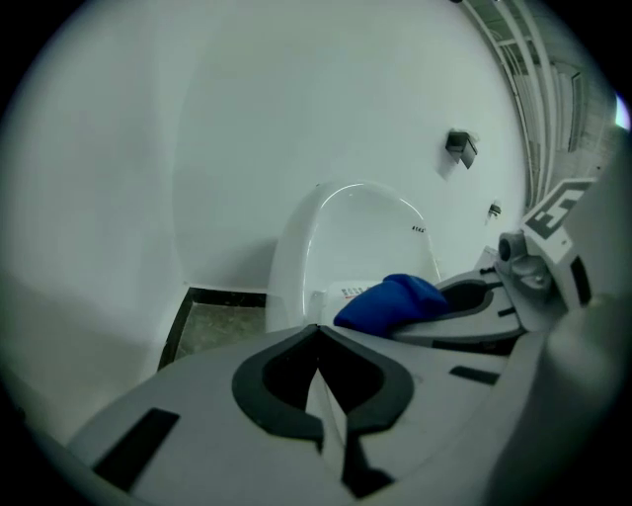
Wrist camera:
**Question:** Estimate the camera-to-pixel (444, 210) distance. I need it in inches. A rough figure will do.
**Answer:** approximately 28 inches

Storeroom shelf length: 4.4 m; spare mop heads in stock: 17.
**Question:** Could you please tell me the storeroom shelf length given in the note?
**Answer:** 4.4 m

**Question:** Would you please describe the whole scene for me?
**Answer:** A wide-angle camera looks past a grey and black gripper towards a glossy white ceramic fixture, which looks like a urinal, against a pale wall. A blue, cloth-like item is by the gripper in front of the fixture, and small dark fittings are mounted on the wall. Pale bars or pipes run along the upper right, and a patch of grey floor with a dark border shows at the lower left.

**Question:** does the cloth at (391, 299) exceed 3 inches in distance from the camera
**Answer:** yes

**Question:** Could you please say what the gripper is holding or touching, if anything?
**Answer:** A blue, cloth-like item

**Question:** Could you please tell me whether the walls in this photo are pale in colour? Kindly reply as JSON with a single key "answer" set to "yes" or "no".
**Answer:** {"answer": "yes"}

